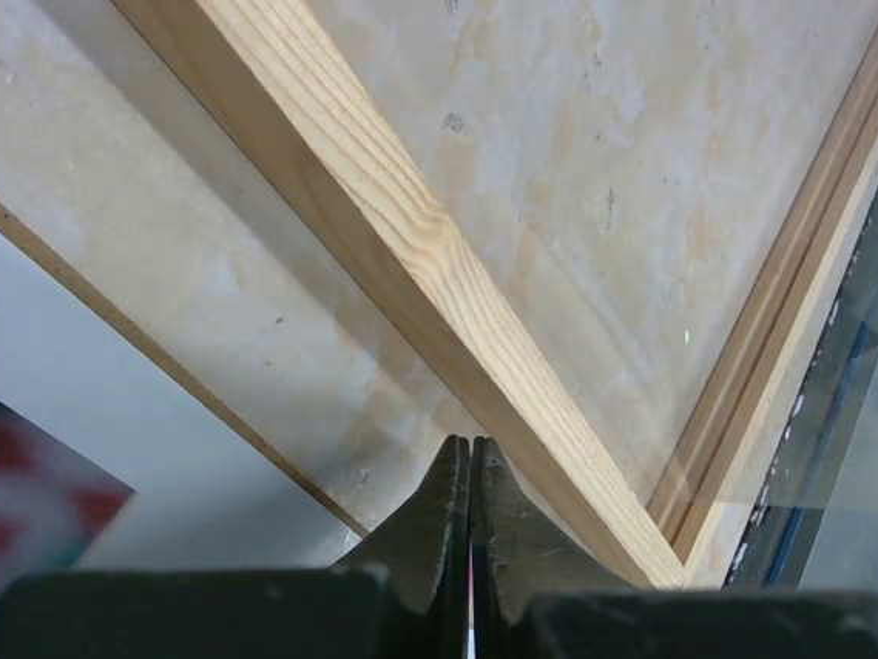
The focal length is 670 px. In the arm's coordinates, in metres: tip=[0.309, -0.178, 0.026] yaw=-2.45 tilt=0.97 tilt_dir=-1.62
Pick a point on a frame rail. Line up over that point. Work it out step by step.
Frame rail: pixel (417, 255)
Where the gripper would land: (433, 443)
Gap right in the image ≈ -0.021 m
Gap up in the image ≈ 0.046 m
Image right, in the arm's axes = (cos(yaw), sin(yaw)) = (cos(-2.45), sin(-2.45)) = (-0.770, -0.638)
Image up, in the arm's axes = (-sin(yaw), cos(yaw)) = (0.638, -0.770)
Move = gap right × image right + gap up × image up = -0.021 × (-0.770, -0.638) + 0.046 × (0.638, -0.770) = (0.046, -0.022) m
New position = tip + move = (0.309, -0.178) + (0.046, -0.022) = (0.355, -0.200) m
Length of the move = √(0.046² + (-0.022)²) = 0.051 m
Lined up before moving (within 0.02 m)? 0.051 ≥ 0.02, so no
